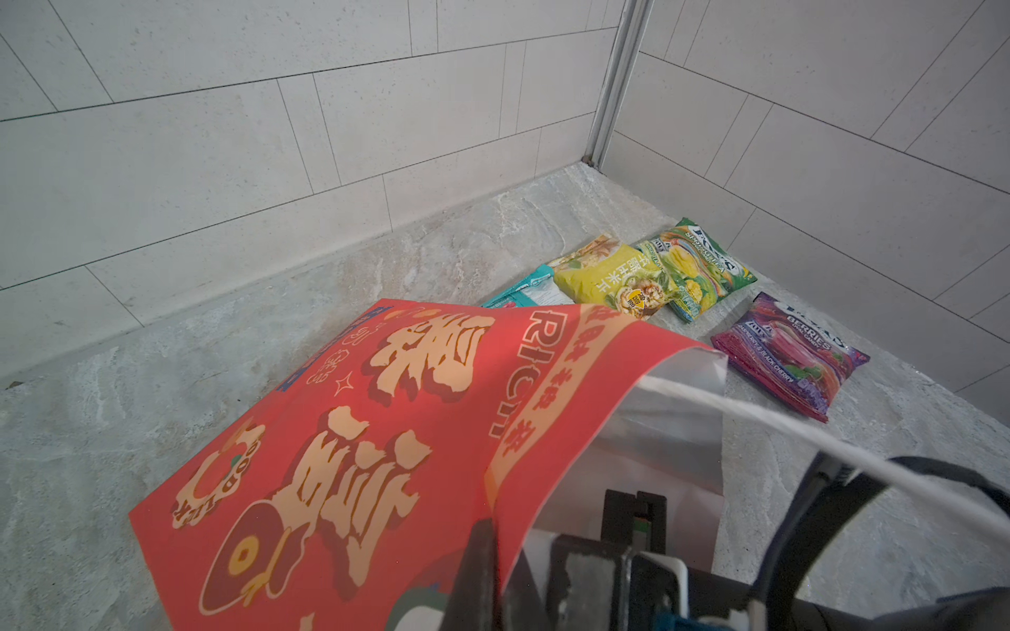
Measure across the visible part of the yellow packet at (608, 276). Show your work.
Real span: about 13.3 cm
Endpoints: (574, 251), (655, 312)
Apparent span = sqrt((655 - 574)^2 + (312 - 251)^2) = 101 px
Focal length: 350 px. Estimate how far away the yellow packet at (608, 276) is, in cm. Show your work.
Distance from the camera = focal length * real span / apparent span = 350 * 13.3 / 101 = 46.1 cm
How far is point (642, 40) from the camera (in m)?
0.621
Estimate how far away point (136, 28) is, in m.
0.294
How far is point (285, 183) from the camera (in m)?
0.425
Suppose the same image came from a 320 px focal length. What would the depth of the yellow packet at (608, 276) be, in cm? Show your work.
Distance from the camera = focal length * real span / apparent span = 320 * 13.3 / 101 = 42.1 cm
